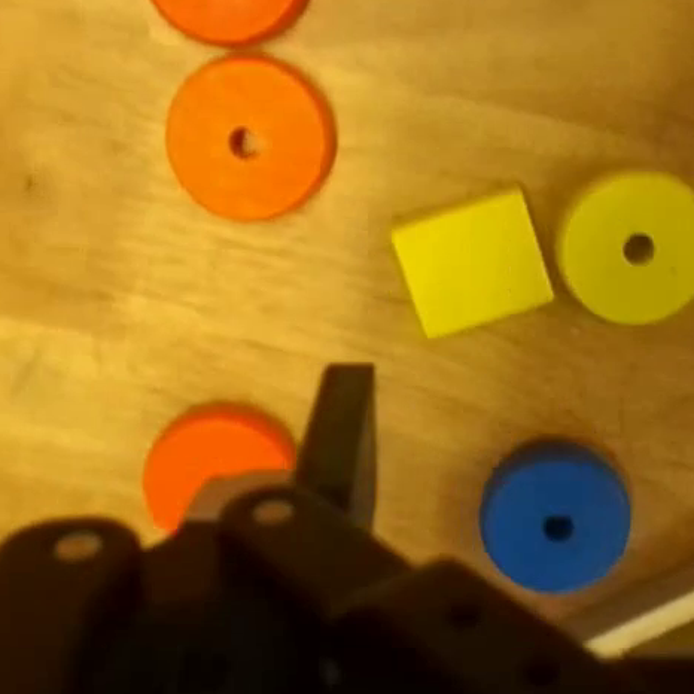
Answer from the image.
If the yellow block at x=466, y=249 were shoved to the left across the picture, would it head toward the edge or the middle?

The middle

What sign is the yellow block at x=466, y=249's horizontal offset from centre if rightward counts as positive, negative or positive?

Positive

